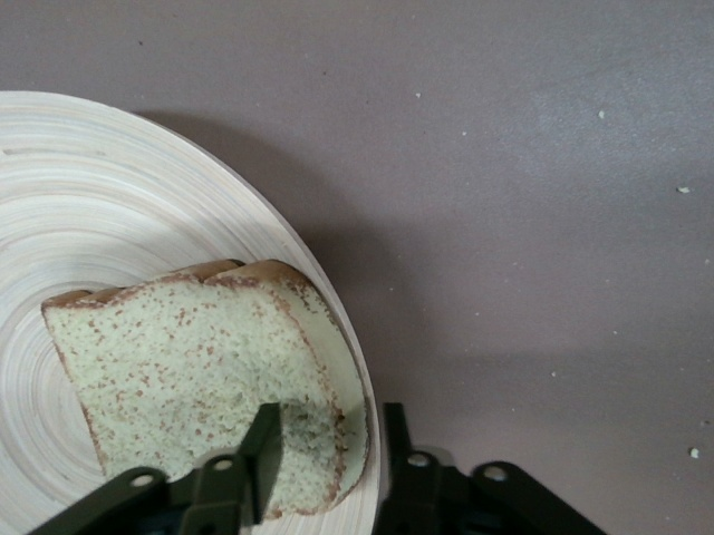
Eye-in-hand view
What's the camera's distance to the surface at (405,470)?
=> roughly 11.2 cm
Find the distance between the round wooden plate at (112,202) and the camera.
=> roughly 18.4 cm
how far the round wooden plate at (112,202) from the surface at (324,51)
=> roughly 11.1 cm
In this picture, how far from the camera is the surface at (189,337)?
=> roughly 16.6 cm
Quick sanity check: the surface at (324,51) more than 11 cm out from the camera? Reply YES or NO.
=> YES
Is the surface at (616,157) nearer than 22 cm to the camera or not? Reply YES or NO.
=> YES
